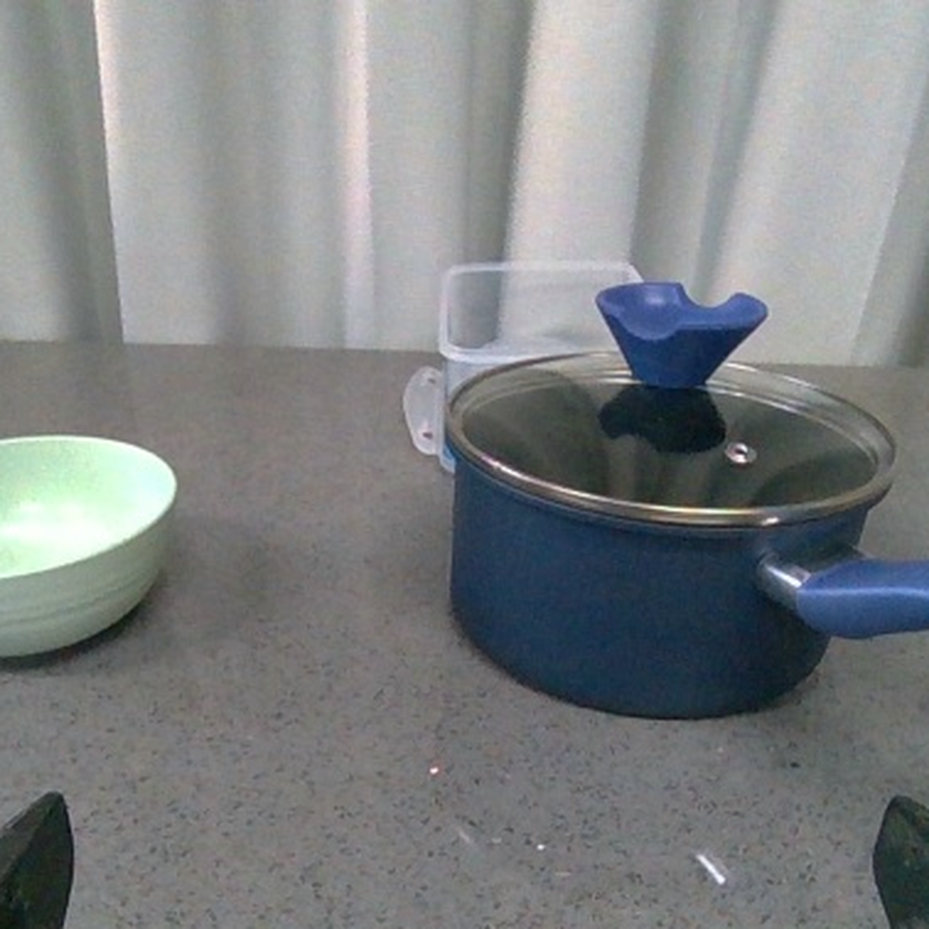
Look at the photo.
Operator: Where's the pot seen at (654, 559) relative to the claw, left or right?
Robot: right
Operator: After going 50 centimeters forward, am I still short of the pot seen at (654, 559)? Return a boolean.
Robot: False
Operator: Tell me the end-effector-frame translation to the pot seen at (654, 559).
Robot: 8.5 centimeters to the right / 8.1 centimeters down / 21.4 centimeters forward
